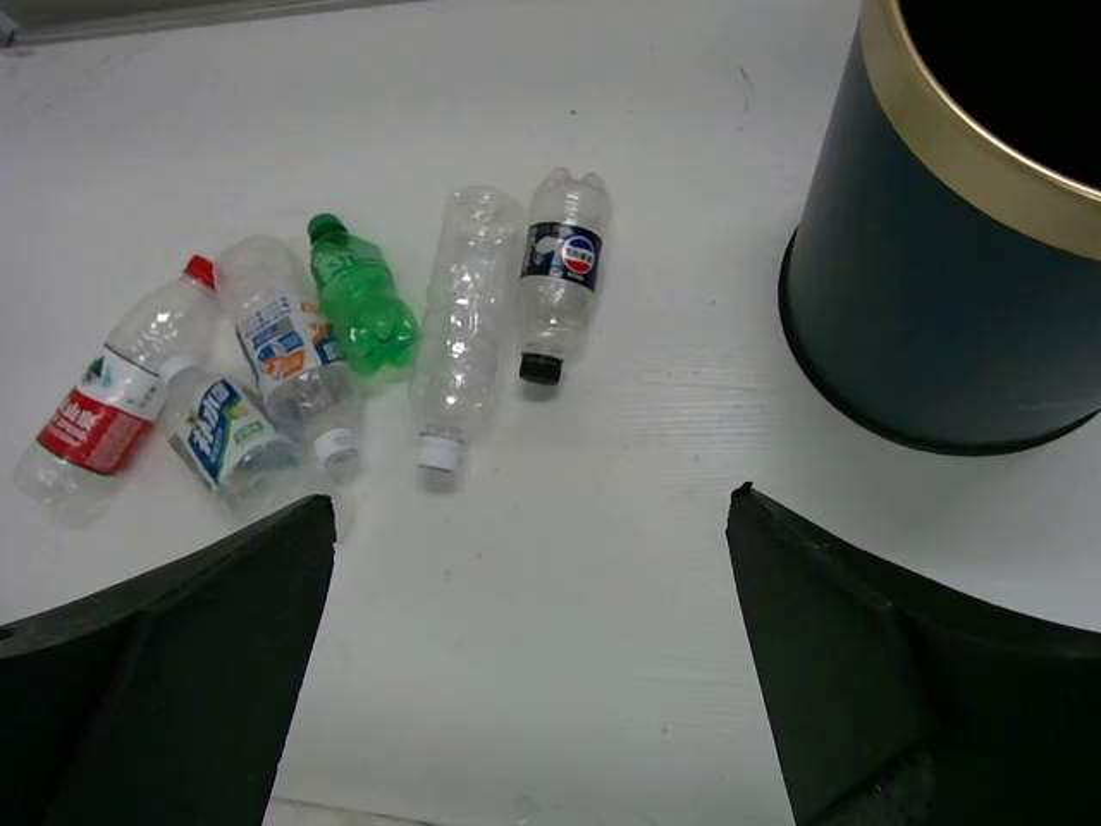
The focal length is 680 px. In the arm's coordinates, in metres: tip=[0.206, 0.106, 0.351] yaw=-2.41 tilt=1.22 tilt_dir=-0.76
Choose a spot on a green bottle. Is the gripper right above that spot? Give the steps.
Green bottle: pixel (372, 319)
Spot straight below the gripper: (649, 607)
Error right in the image ≈ -0.184 m
Error up in the image ≈ 0.202 m
Image right, in the arm's axes = (cos(yaw), sin(yaw)) = (cos(-2.41), sin(-2.41)) = (-0.744, -0.668)
Image up, in the arm's axes = (-sin(yaw), cos(yaw)) = (0.668, -0.744)
Move = error right × image right + error up × image up = -0.184 × (-0.744, -0.668) + 0.202 × (0.668, -0.744) = (0.272, -0.027) m
New position = tip + move = (0.206, 0.106) + (0.272, -0.027) = (0.478, 0.079) m
Length of the move = √(0.272² + (-0.027)²) = 0.273 m
Lined up (within 0.02 m)? 0.273 ≥ 0.02, so no
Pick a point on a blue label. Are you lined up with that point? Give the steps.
Blue label: pixel (563, 250)
Spot straight below the gripper: (649, 607)
Error right in the image ≈ -0.042 m
Error up in the image ≈ 0.241 m
Image right, in the arm's axes = (cos(yaw), sin(yaw)) = (cos(-2.41), sin(-2.41)) = (-0.744, -0.668)
Image up, in the arm's axes = (-sin(yaw), cos(yaw)) = (0.668, -0.744)
Move = error right × image right + error up × image up = -0.042 × (-0.744, -0.668) + 0.241 × (0.668, -0.744) = (0.192, -0.151) m
New position = tip + move = (0.206, 0.106) + (0.192, -0.151) = (0.398, -0.045) m
Length of the move = √(0.192² + (-0.151)²) = 0.244 m
Lined up (within 0.02 m)? 0.244 ≥ 0.02, so no
